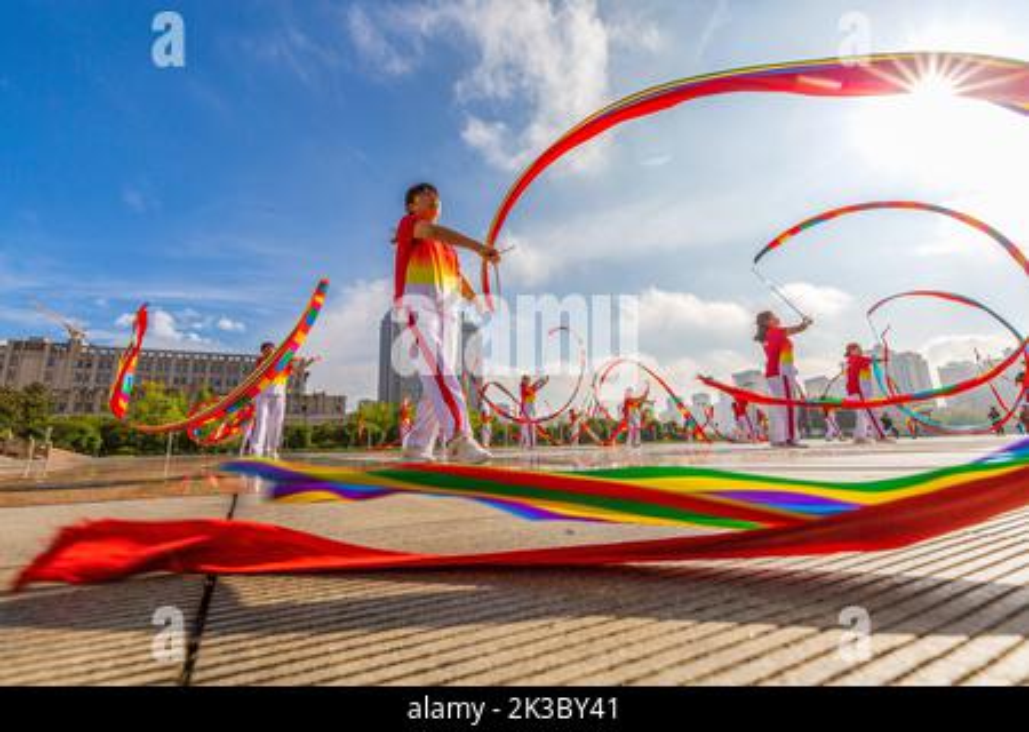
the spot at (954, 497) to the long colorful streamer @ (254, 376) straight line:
4.90 m
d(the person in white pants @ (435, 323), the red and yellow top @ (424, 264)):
0.33 m
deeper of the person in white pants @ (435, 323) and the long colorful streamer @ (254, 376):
the long colorful streamer
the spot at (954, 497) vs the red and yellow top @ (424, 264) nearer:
the spot at (954, 497)
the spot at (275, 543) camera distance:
1.69 m
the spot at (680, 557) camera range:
1.58 m
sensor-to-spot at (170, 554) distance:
1.63 m
